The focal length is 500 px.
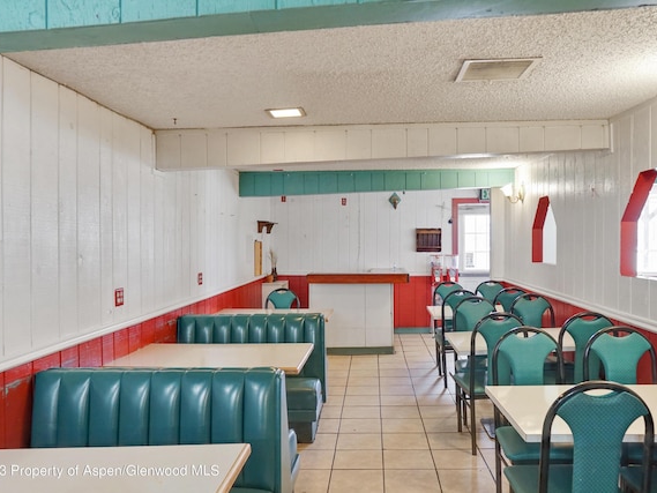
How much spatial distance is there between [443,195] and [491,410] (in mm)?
4533

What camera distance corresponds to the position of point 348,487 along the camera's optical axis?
2.99 meters

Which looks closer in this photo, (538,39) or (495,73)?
(538,39)

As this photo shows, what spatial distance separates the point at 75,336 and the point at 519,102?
2943mm

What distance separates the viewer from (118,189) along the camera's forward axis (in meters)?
3.21

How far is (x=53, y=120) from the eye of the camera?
102 inches

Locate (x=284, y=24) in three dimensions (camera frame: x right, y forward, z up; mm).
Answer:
(-120, 1382, 608)

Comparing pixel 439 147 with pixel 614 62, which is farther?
pixel 439 147

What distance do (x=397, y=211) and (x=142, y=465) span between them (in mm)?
6963

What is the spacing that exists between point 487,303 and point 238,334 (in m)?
2.09

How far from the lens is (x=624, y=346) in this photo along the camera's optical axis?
282cm

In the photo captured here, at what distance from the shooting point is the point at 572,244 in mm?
4411

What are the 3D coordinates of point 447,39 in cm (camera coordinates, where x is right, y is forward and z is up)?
(51, 216, 89)

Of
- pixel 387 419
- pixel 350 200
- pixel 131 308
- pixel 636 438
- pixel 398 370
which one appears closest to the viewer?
pixel 636 438

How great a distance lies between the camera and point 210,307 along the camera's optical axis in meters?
4.92

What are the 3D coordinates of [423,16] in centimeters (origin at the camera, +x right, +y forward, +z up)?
(25, 135, 62)

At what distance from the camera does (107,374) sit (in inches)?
90.0

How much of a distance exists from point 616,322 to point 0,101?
390cm

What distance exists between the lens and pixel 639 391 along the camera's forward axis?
247 centimetres

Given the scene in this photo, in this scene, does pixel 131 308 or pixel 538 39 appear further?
pixel 131 308

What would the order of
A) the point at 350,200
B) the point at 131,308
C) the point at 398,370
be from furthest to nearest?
1. the point at 350,200
2. the point at 398,370
3. the point at 131,308

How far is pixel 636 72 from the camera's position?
2.61 meters

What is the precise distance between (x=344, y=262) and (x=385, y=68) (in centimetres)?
592
